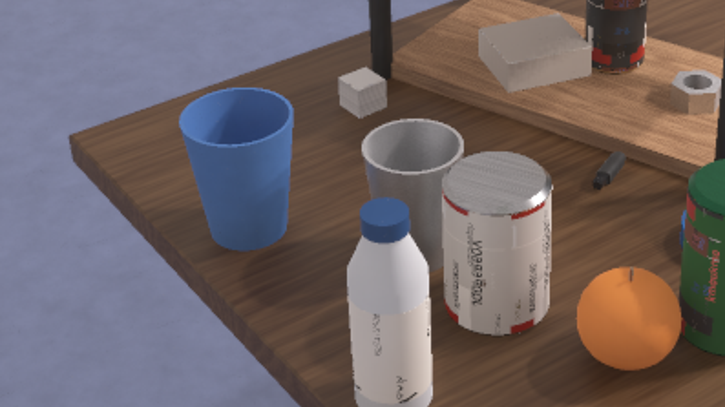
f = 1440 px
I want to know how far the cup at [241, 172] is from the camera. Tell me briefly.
Depth: 1045 millimetres.
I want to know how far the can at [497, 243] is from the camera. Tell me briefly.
Depth: 949 millimetres.
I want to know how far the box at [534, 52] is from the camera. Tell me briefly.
Depth: 1236 millimetres.
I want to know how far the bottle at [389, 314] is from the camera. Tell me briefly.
Depth: 887 millimetres.
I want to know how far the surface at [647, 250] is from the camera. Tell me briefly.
Depth: 1070 millimetres.
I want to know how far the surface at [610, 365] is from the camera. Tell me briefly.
Depth: 950 millimetres.
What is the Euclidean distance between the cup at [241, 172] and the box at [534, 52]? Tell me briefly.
Just about 322 millimetres.
